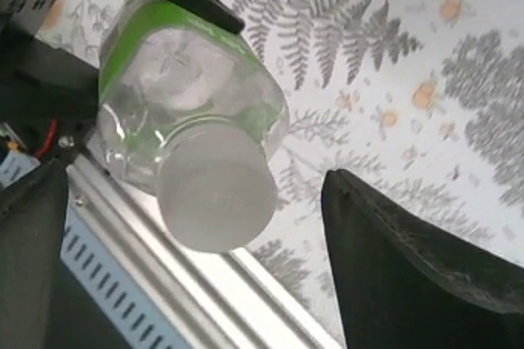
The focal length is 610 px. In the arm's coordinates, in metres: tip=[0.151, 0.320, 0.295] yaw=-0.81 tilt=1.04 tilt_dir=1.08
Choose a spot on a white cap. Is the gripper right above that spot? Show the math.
White cap: pixel (214, 192)
Where the gripper would land: (214, 176)
Gap right in the image ≈ -0.001 m
Gap up in the image ≈ -0.004 m
Image right, in the arm's axes = (cos(yaw), sin(yaw)) = (cos(-0.81), sin(-0.81)) = (0.689, -0.724)
Image up, in the arm's axes = (-sin(yaw), cos(yaw)) = (0.724, 0.689)
Move = gap right × image right + gap up × image up = -0.001 × (0.689, -0.724) + (-0.004) × (0.724, 0.689) = (-0.004, -0.002) m
New position = tip + move = (0.151, 0.320) + (-0.004, -0.002) = (0.147, 0.318) m
Length of the move = √((-0.004)² + (-0.002)²) = 0.004 m
Lined up (within 0.02 m)? 0.004 < 0.02, so yes
